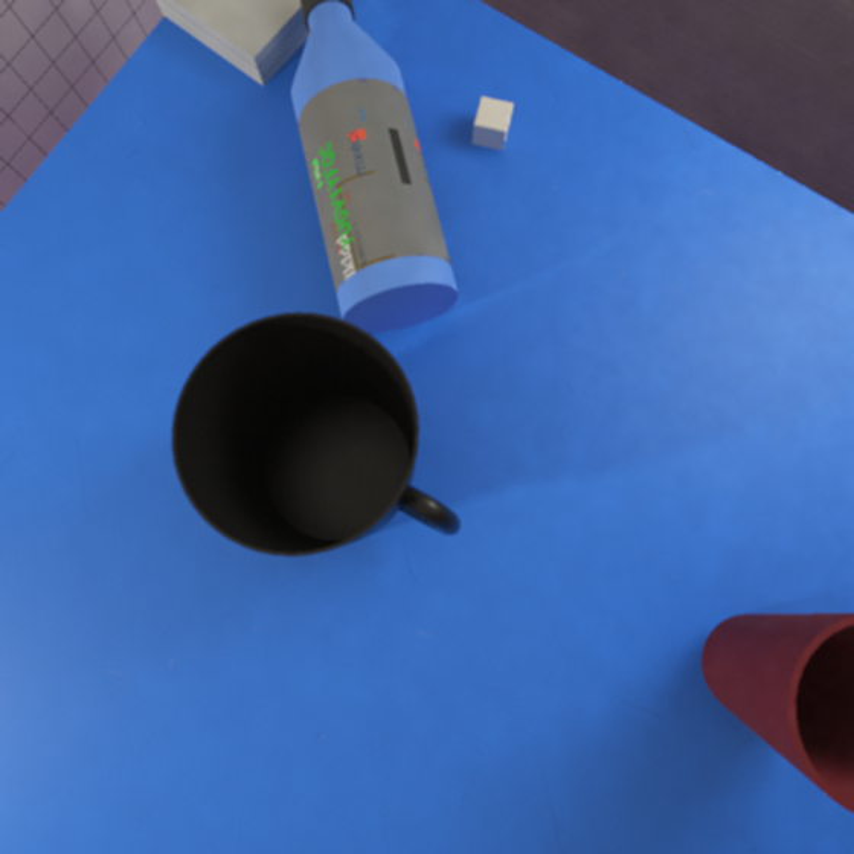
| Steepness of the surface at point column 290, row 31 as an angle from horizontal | 89° |
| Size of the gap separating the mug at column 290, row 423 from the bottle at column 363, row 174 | 3.2 cm |
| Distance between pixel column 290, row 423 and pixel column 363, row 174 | 14.1 cm |
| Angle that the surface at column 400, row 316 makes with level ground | 90° |
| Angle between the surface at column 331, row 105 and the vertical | 69° |
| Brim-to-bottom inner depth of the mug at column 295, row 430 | 12.1 cm |
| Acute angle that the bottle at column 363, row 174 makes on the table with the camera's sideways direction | 77° |
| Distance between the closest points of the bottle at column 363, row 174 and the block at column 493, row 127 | 3.8 cm |
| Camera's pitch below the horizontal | 80° |
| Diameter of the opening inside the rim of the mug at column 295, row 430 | 9.3 cm |
